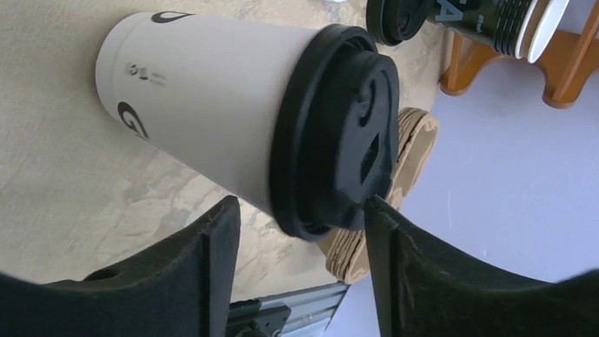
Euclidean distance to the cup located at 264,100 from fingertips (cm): 5
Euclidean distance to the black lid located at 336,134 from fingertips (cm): 4
